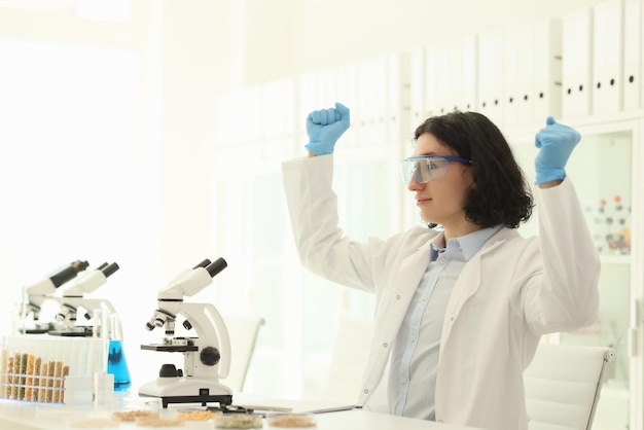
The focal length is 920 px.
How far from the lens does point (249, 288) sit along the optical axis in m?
4.74

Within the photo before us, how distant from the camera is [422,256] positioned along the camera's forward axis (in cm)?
227

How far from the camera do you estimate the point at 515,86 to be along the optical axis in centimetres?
334

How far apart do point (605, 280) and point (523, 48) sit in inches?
34.4

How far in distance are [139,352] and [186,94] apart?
1.54m

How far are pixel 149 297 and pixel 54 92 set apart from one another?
1.33 m

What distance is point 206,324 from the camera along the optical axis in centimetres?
213

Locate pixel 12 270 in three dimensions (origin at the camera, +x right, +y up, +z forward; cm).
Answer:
(-174, -31, 517)

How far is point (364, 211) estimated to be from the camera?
412 centimetres

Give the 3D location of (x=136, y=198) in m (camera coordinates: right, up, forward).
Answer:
(-1.11, 0.10, 5.51)

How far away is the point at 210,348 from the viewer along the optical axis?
2.12 metres

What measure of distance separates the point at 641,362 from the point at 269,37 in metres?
3.30

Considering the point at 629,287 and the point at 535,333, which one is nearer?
the point at 535,333

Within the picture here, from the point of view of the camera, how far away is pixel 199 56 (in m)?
5.44

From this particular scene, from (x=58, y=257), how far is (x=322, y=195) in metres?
3.26

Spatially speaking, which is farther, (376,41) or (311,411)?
(376,41)

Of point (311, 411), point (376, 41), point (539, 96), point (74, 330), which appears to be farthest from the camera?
point (376, 41)

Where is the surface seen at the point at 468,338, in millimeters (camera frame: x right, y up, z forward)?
(332, -281, 2084)

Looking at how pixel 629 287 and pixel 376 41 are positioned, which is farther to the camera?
pixel 376 41

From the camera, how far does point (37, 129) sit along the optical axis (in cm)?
532

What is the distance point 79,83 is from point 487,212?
151 inches

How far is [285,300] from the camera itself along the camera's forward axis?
4.52 m

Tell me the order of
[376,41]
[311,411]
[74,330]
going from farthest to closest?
[376,41], [74,330], [311,411]
